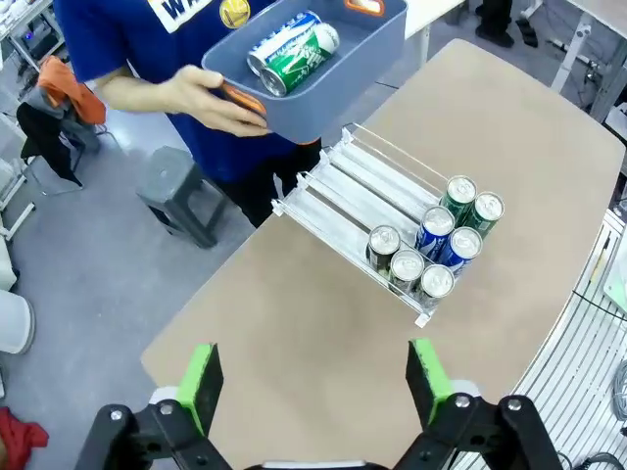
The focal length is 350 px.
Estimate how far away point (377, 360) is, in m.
0.602
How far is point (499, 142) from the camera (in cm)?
72.3
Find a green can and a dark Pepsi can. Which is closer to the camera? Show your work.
Green can: pixel (288, 69), depth ≈ 45.7 cm
Dark Pepsi can: pixel (438, 220), depth ≈ 53.2 cm
Depths: 45.7 < 53.2
Closer to the camera: green can
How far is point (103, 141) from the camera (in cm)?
217.2
